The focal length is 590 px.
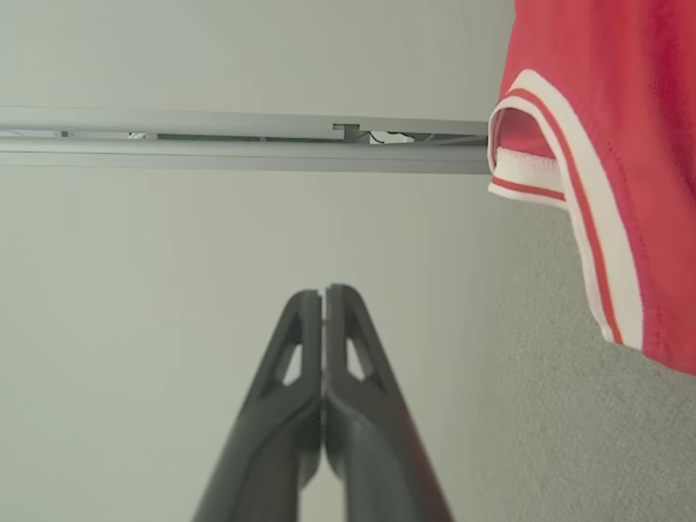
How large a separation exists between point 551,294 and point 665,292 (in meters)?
0.17

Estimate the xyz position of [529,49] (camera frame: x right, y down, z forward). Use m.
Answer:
(0.076, -0.089, 0.251)

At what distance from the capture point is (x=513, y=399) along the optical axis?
0.42m

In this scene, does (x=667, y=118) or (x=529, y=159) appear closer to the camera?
(x=667, y=118)

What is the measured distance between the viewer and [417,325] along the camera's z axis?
89.1 cm

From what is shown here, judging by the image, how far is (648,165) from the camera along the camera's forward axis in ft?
0.61

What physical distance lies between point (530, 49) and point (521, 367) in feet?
0.74

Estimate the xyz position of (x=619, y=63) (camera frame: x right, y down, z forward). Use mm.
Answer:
(90, -66, 200)

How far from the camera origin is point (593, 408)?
1.000 feet

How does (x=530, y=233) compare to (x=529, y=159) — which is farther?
(x=530, y=233)

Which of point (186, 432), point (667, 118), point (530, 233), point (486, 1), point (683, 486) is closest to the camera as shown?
point (667, 118)

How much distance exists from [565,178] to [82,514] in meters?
1.07

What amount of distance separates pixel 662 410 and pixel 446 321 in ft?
2.10

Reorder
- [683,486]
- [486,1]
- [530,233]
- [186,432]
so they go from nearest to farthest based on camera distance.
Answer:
[683,486] → [530,233] → [486,1] → [186,432]

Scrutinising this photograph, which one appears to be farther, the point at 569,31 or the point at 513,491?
the point at 513,491

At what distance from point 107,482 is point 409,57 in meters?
0.83

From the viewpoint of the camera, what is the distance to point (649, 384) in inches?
10.20

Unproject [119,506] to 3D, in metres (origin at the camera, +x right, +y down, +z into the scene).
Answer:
(-0.398, 0.427, 1.010)

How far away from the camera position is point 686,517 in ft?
0.76

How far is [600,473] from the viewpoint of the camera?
0.29m

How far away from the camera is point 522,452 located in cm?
39.5

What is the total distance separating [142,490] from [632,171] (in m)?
1.01

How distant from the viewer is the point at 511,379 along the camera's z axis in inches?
16.75
